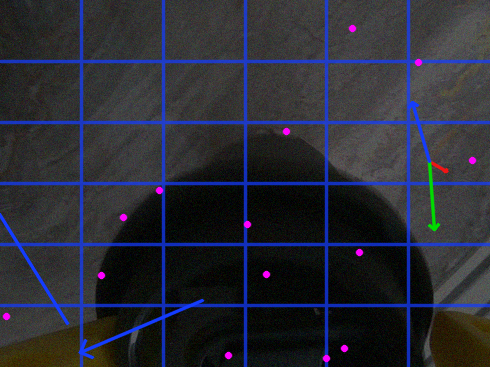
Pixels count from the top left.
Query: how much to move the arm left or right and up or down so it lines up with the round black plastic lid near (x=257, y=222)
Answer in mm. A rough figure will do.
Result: 6mm to the left, then 38mm up
